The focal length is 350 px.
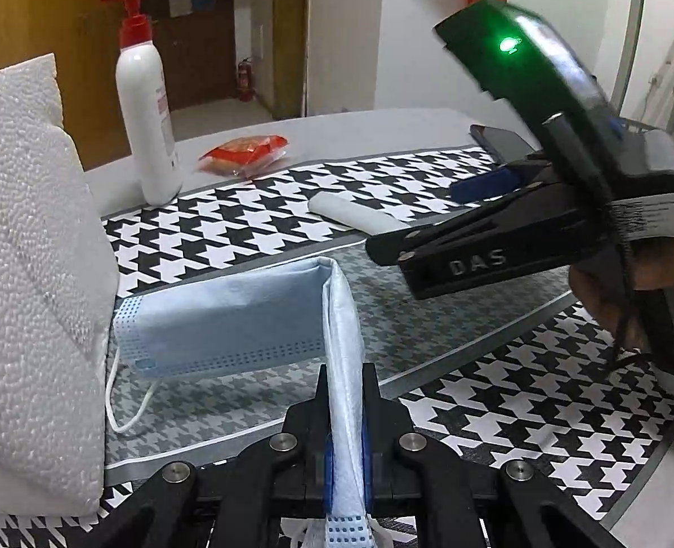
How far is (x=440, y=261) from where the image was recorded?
0.414 feet

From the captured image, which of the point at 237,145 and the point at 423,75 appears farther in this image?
the point at 423,75

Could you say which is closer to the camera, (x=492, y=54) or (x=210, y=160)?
(x=492, y=54)

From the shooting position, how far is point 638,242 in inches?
3.41

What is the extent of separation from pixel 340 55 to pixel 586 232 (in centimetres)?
164.3

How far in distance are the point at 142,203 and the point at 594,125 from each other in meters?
0.34

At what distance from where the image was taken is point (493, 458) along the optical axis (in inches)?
5.22

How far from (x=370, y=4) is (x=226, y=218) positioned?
4.204 ft

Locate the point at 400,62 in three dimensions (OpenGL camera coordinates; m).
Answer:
(0.240, 0.828, -1.161)

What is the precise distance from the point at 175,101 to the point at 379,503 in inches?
155.75

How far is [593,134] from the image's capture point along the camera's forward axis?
0.273 feet

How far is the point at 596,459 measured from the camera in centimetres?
12.3

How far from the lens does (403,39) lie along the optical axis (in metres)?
1.09

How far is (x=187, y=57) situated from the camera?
2.82 m

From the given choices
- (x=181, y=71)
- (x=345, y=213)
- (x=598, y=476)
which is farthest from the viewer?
(x=181, y=71)

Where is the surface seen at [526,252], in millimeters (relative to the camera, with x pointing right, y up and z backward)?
(66, 8, -109)

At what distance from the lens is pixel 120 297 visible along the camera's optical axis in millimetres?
202

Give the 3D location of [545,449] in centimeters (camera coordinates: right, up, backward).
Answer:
(10.3, -8.6, -13.2)

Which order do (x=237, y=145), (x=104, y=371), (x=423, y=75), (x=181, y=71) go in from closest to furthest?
1. (x=104, y=371)
2. (x=237, y=145)
3. (x=423, y=75)
4. (x=181, y=71)

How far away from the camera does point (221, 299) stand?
0.11 meters

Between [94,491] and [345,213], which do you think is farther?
[345,213]

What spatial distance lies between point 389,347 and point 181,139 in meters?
2.84

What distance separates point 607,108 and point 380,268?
16.7 cm
